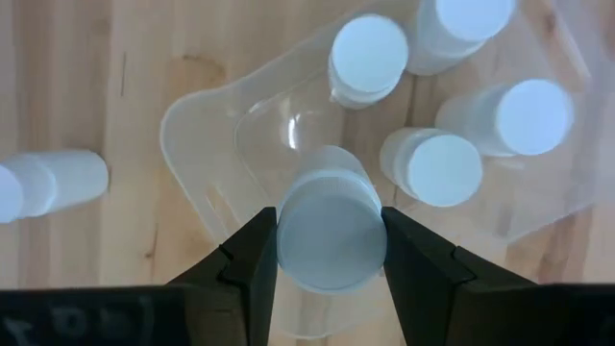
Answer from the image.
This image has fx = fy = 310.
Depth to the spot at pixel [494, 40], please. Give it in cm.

21.3

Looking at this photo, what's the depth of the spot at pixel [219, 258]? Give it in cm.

6.9

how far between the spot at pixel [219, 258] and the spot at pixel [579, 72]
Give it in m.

0.265

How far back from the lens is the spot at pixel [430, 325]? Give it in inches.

2.9

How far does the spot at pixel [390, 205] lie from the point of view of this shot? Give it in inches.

9.1

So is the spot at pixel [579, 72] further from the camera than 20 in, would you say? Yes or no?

no

